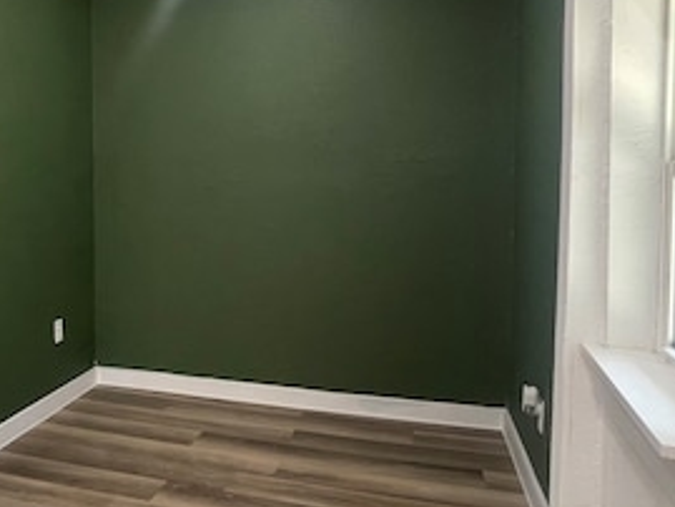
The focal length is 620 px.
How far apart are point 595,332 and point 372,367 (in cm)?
170

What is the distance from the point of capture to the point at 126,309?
3378 millimetres

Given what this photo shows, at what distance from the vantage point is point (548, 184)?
222cm

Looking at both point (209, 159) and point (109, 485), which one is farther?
point (209, 159)

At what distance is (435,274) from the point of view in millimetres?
3217

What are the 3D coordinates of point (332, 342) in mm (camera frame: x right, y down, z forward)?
(-80, 437, 3293)

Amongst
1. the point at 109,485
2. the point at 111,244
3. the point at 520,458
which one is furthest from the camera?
the point at 111,244

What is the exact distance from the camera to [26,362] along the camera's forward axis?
272 centimetres

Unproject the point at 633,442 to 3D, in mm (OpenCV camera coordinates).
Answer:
(519, 349, 1411)

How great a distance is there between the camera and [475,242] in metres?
3.17

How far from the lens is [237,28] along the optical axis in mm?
3135

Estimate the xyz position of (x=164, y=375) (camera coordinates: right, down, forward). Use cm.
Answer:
(-100, 68, 340)

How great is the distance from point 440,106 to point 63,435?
7.67ft

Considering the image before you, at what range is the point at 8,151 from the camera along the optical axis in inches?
98.0

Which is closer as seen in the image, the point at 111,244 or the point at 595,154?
the point at 595,154

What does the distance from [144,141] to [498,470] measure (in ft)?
7.39

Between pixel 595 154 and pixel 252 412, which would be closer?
pixel 595 154

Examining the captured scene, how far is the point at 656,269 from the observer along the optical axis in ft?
5.31

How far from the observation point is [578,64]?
1665 mm

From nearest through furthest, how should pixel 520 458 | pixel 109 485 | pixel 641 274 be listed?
1. pixel 641 274
2. pixel 109 485
3. pixel 520 458

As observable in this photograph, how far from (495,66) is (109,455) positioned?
8.04 ft

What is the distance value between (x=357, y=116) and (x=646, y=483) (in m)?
2.15

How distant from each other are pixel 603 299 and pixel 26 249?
7.44 ft
